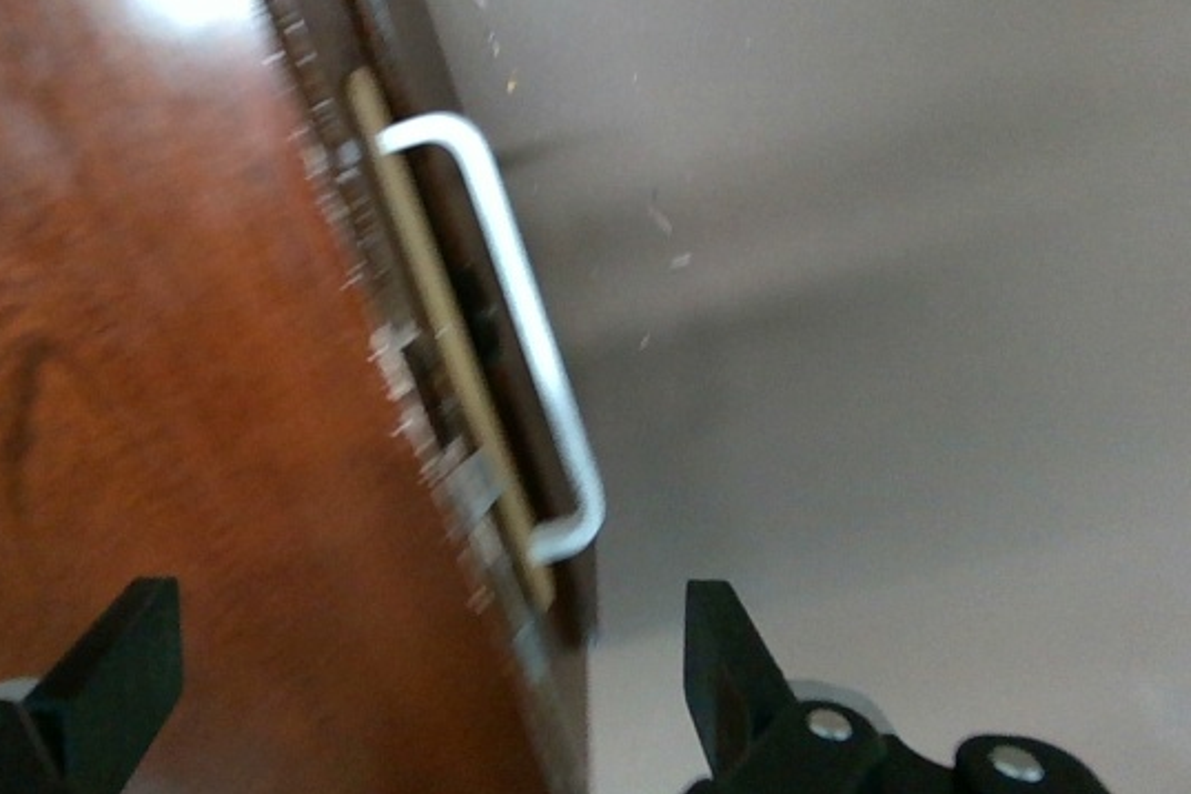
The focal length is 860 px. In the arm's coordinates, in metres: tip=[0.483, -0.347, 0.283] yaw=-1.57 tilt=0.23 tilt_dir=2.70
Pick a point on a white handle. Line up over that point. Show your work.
White handle: at (557, 537)
Spot straight below the gripper: (503, 320)
Error right in the picture: about 0.021 m
Error up in the picture: about -0.072 m
Picture right, in the arm's axes = (cos(yaw), sin(yaw)) = (cos(-1.57), sin(-1.57)) = (0.001, -1.000)
Picture up, in the arm's axes = (-sin(yaw), cos(yaw)) = (1.000, 0.001)
Move = error right * picture right + error up * picture up = 0.021 * (0.001, -1.000) + (-0.072) * (1.000, 0.001) = (-0.072, -0.021) m
Goal = tip + move = (0.483, -0.347) + (-0.072, -0.021) = (0.411, -0.368) m
Distance to move = sqrt((-0.072)^2 + (-0.021)^2) = 0.075 m
Lined up to begin with (within 0.02 m)? 0.075 >= 0.02, so no
